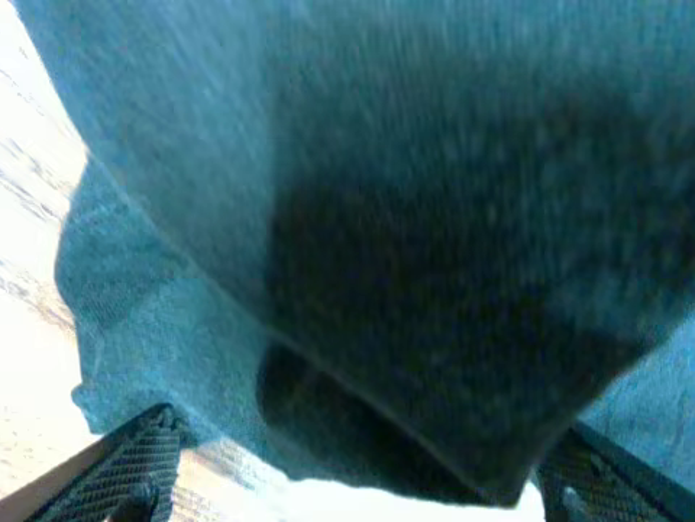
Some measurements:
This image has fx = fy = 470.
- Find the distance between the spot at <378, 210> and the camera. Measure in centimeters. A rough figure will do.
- The camera is 11 centimeters from the spot at <378, 210>.
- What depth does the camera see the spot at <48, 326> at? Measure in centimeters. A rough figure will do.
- Looks like 11 centimeters.
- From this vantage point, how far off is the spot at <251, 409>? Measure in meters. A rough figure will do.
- Close to 0.12 meters.
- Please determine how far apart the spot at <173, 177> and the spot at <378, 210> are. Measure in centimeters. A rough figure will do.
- My estimate is 5 centimeters.
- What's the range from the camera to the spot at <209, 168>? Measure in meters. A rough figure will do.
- Close to 0.10 meters.
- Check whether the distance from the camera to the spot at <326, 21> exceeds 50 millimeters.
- yes
